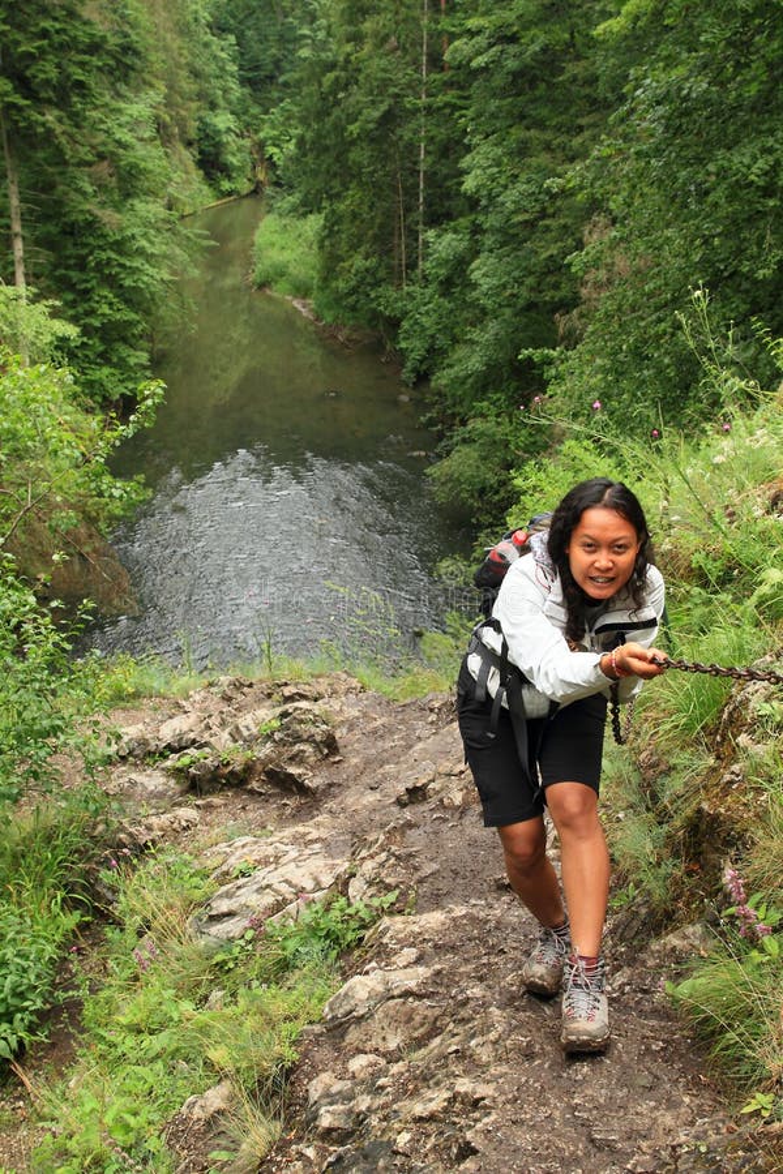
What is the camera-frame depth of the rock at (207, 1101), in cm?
301.8
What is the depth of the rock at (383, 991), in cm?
303.7
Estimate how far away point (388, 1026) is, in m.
2.85
